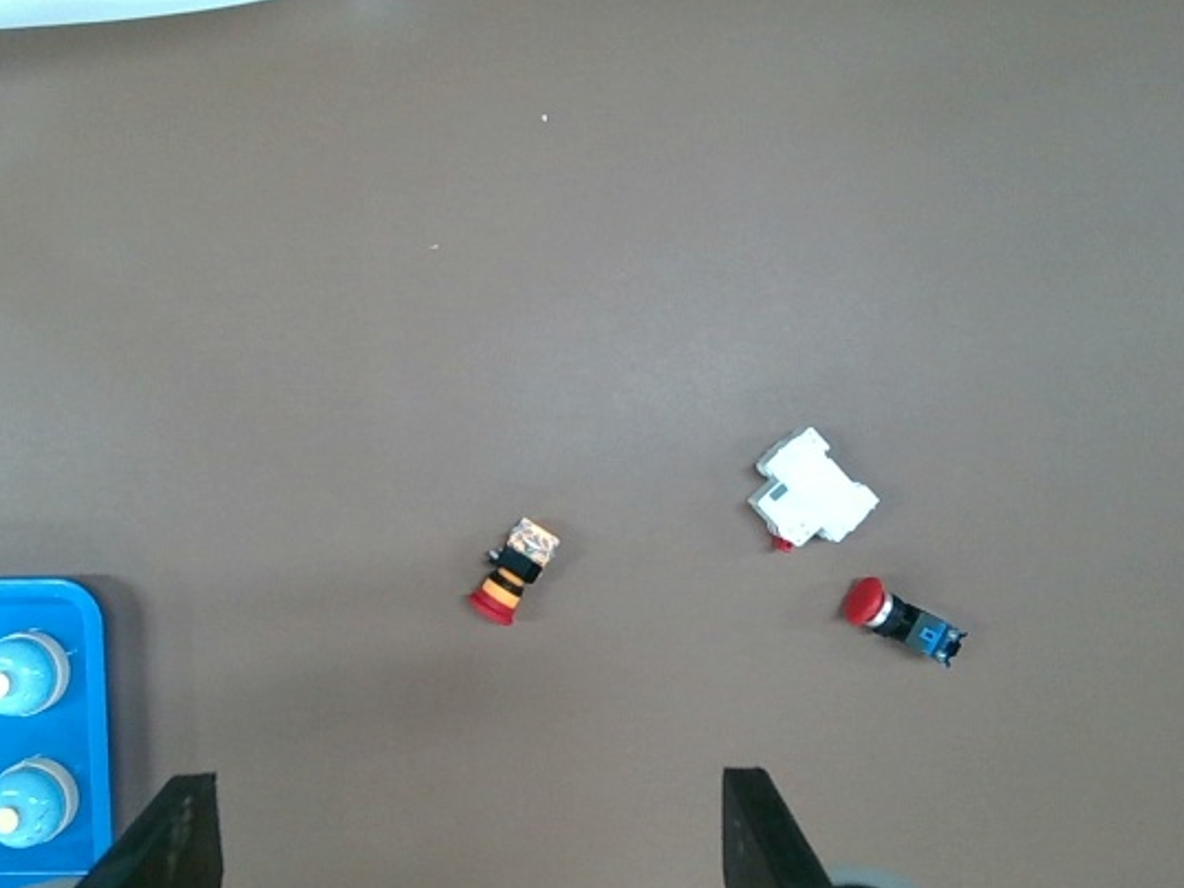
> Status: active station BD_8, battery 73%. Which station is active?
The active station is BD_8.
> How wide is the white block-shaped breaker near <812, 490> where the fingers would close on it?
8.3 centimetres
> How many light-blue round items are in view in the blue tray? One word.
Two
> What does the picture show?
A gripper's view of a grey-brown surface with two red-capped push-buttons, a white breaker-like part, and a blue tray holding light-blue round items at the left edge.
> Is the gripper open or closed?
The gripper is open.
